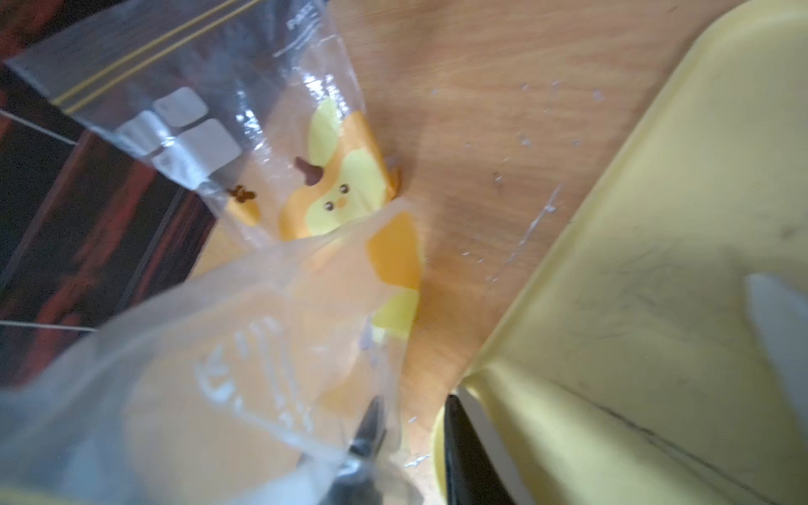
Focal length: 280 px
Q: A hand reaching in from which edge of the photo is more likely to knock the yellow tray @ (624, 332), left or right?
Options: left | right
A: right
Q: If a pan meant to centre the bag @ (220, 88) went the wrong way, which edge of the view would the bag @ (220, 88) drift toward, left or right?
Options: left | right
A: left
